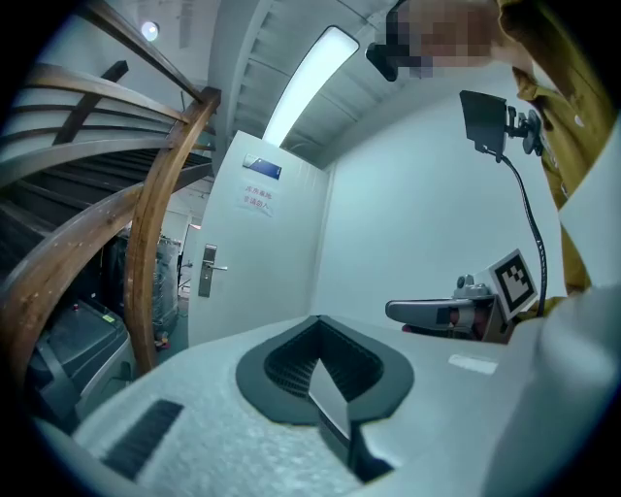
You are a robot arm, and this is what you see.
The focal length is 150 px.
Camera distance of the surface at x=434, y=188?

Around 55.6 centimeters.

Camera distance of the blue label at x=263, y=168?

Around 98.2 centimeters.

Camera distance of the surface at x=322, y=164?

Around 147.4 centimeters.

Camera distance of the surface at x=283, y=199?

Around 107.8 centimeters.

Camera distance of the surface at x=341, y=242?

Around 103.4 centimeters.

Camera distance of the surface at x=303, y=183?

Around 116.5 centimeters.

